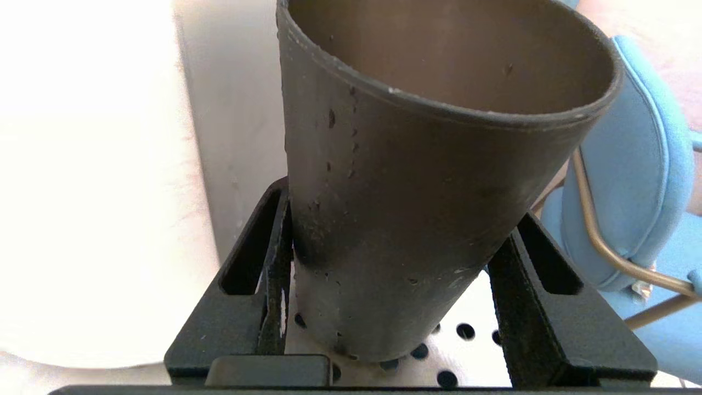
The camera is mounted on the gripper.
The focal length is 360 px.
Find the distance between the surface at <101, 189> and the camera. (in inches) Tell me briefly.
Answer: About 3.6 in from the camera.
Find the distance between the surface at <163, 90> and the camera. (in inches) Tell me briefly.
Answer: About 3.2 in from the camera.
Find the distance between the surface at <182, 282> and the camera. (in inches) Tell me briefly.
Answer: About 5.0 in from the camera.
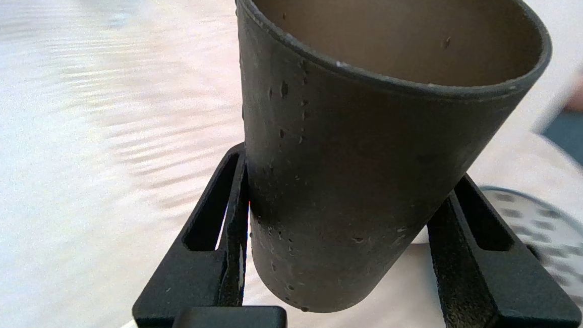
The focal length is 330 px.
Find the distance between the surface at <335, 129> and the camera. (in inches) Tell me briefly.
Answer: About 3.0 in from the camera.
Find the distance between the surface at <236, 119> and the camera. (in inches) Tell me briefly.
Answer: About 15.3 in from the camera.
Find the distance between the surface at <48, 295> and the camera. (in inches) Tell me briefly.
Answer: About 8.3 in from the camera.
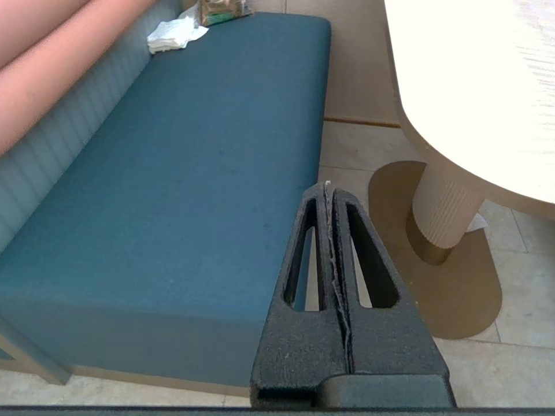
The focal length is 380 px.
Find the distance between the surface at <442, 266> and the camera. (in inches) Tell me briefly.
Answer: About 44.2 in from the camera.
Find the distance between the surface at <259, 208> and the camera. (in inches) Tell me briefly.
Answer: About 27.4 in from the camera.
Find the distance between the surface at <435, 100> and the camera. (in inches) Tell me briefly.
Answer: About 16.9 in from the camera.
